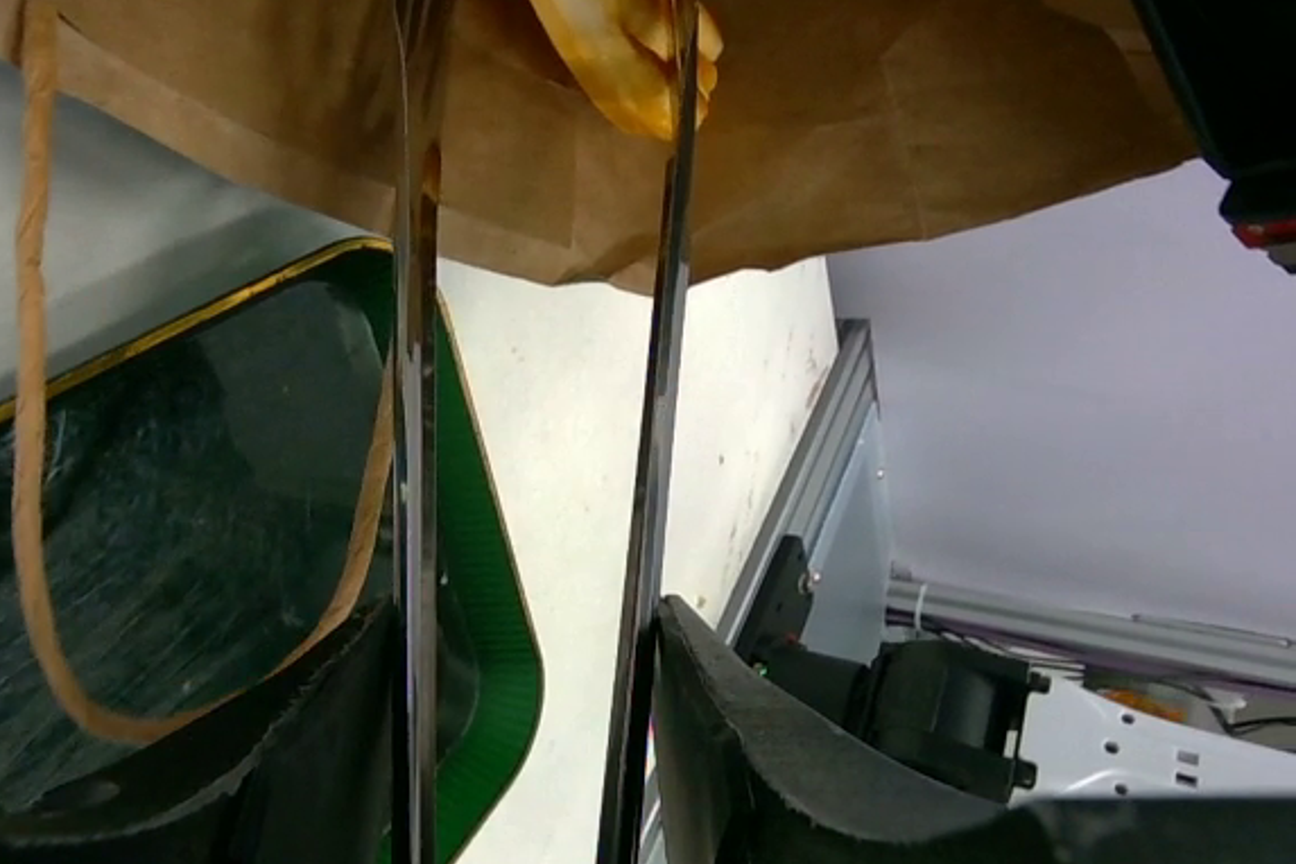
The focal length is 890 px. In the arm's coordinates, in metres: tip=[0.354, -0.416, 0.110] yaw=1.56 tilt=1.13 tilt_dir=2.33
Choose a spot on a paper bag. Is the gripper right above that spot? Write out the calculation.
Paper bag: pixel (905, 96)
Going straight down, the gripper lands at: (191, 516)
Gap right in the image ~ 0.092 m
Gap up in the image ~ 0.094 m
Image right, in the arm's axes = (cos(yaw), sin(yaw)) = (cos(1.56), sin(1.56)) = (0.011, 1.000)
Image up, in the arm's axes = (-sin(yaw), cos(yaw)) = (-1.000, 0.011)
Move = gap right * image right + gap up * image up = 0.092 * (0.011, 1.000) + 0.094 * (-1.000, 0.011) = (-0.093, 0.093) m
New position = tip + move = (0.354, -0.416) + (-0.093, 0.093) = (0.261, -0.323) m
Distance to move = sqrt((-0.093)**2 + 0.093**2) = 0.132 m
Lined up (within 0.02 m)? 0.132 >= 0.02, so no
